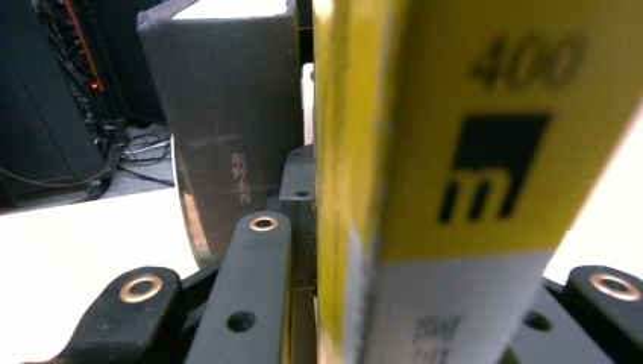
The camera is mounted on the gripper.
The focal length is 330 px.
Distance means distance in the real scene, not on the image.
The estimated distance from point <129, 247> to point <131, 226> is 1.2 inches.
The real-world distance between point <59, 76> and point <116, 220> is approximately 45.8 inches.
Point <59, 76> is at a depth of 45.3 inches.
